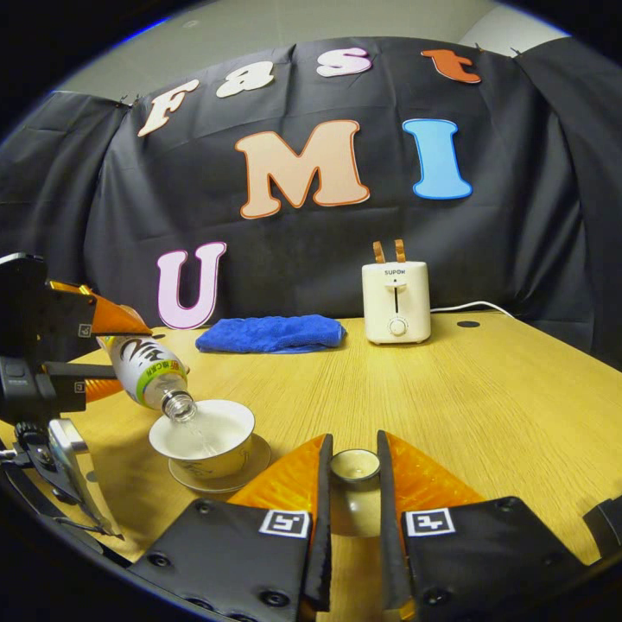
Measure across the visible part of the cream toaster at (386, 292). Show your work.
True size ≈ 12.9 cm
Edge pixels: (363, 294), (428, 291)
Apparent size = sqrt((428 - 363)^2 + (294 - 291)^2) = 65 px
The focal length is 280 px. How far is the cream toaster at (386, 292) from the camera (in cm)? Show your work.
Depth = focal length * true size / apparent size = 280 * 12.9 / 65 = 55.6 cm
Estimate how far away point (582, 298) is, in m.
0.675
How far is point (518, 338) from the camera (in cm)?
51.1
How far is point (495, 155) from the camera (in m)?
0.620
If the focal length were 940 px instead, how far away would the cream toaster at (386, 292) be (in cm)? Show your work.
Depth = focal length * true size / apparent size = 940 * 12.9 / 65 = 186.6 cm
